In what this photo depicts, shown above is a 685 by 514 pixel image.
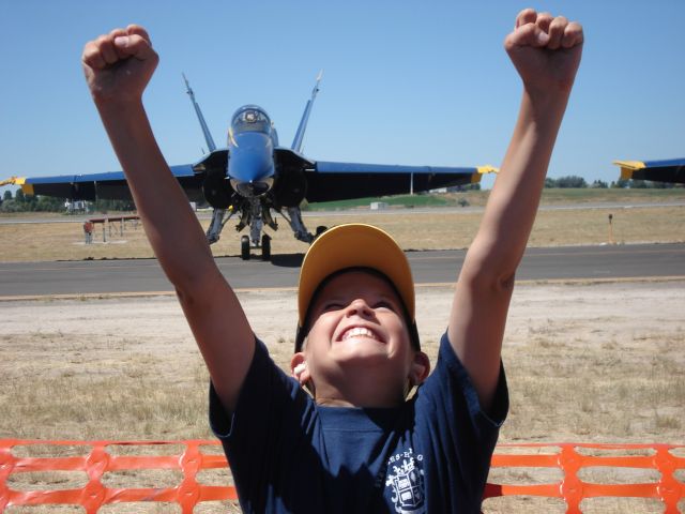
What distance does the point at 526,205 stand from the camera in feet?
5.22

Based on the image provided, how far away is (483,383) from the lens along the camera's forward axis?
169 centimetres

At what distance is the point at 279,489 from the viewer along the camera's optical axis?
1.68 meters

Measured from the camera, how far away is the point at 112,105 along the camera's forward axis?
4.89 feet

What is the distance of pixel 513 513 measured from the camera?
386 cm

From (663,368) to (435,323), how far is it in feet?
11.8

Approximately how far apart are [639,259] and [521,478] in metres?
16.0

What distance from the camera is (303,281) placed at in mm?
2107

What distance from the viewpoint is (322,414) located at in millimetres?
1804

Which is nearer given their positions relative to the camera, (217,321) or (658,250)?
(217,321)

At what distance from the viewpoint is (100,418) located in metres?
5.70

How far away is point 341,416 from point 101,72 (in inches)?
39.2

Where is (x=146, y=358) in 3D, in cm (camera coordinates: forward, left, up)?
(807, 229, -118)

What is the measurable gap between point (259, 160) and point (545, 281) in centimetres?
770

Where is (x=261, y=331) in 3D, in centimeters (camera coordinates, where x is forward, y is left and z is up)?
(962, 112, -104)

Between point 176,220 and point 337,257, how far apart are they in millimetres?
655

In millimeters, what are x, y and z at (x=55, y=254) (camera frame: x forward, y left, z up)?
(27750, 11543, 107)

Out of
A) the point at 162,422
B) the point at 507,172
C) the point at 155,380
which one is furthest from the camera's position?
the point at 155,380

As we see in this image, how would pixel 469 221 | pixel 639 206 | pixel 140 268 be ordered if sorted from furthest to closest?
pixel 639 206
pixel 469 221
pixel 140 268

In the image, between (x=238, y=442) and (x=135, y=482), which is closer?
(x=238, y=442)

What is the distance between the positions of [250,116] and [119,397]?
13.9m

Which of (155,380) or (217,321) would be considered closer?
(217,321)

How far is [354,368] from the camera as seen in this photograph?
1779mm
